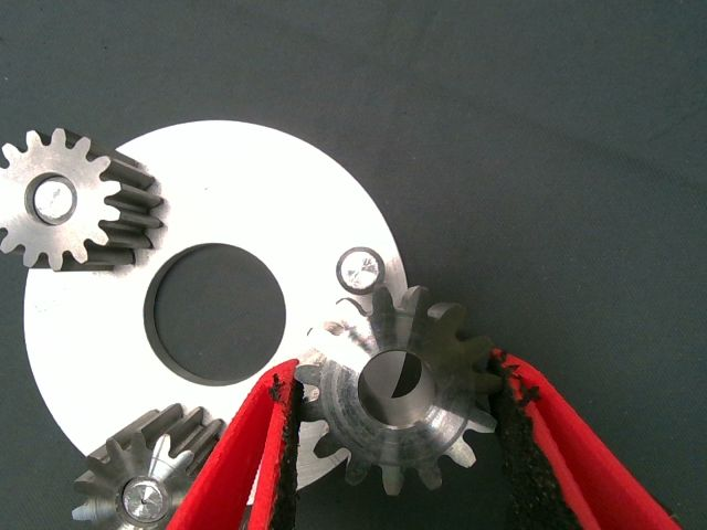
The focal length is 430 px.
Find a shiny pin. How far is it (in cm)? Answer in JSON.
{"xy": [66, 204], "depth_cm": 12.7}
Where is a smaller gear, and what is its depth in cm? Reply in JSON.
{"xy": [431, 426], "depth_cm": 8.2}
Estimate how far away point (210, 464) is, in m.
0.068
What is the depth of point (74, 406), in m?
0.152
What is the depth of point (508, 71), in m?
0.164
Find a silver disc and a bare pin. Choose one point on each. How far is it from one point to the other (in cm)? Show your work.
Silver disc: at (254, 178), depth ≈ 15.3 cm
Bare pin: at (359, 267), depth ≈ 12.5 cm
Difference in the image plane ≈ 4.9 cm
Depth difference = 15.3 - 12.5 = 2.8 cm
Straight-line distance = √(difference in the image plane² + depth difference²) = √(4.9² + 2.8²) = 5.6 cm
